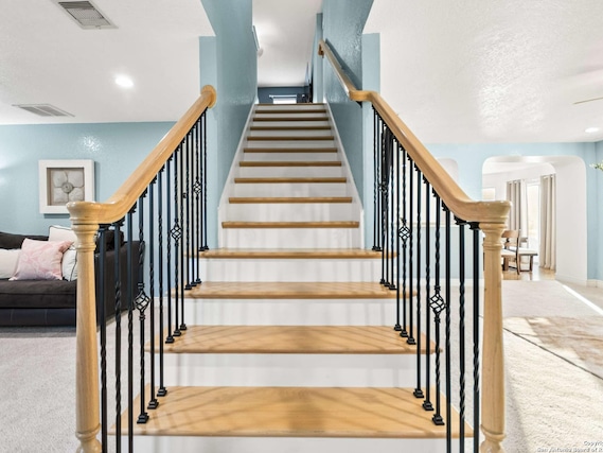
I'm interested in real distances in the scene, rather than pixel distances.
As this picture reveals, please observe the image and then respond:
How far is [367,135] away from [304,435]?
174cm

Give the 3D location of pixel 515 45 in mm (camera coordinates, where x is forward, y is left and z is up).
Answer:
(2691, -1479, 1255)

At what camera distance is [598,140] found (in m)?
6.18

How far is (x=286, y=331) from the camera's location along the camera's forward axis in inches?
72.1

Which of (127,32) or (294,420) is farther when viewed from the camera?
(127,32)

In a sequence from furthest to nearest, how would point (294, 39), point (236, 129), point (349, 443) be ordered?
point (294, 39) → point (236, 129) → point (349, 443)

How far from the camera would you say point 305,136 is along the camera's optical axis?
4.04 meters

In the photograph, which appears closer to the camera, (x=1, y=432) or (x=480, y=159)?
(x=1, y=432)

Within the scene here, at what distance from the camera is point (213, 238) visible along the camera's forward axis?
8.25 ft

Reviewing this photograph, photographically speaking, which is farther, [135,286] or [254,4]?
[254,4]

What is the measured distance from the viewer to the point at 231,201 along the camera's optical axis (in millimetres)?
2813

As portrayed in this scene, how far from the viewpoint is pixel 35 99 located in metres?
3.86

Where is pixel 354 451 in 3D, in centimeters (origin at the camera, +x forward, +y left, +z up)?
(133, -18, -78)

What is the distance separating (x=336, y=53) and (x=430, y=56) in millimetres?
1163

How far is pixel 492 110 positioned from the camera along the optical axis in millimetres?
4408

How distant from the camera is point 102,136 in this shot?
193 inches

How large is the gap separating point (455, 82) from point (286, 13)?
386 centimetres

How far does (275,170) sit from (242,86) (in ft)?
3.24

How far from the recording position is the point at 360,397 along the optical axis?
61.2 inches

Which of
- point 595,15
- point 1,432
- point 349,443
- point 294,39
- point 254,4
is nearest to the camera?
point 349,443

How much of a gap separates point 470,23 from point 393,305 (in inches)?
71.9

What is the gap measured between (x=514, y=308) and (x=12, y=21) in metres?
5.50

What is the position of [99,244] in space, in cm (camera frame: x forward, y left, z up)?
(121, 65, -6)
